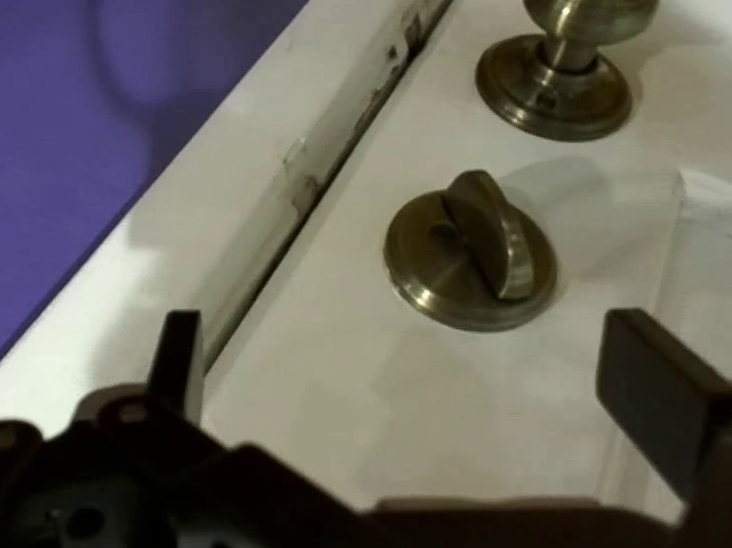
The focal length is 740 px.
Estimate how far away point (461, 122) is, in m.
0.32
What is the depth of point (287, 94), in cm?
29.6
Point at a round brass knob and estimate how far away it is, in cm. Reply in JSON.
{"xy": [569, 41], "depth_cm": 29.7}
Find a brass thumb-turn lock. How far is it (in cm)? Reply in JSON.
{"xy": [474, 253], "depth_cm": 26.2}
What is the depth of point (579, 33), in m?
0.29
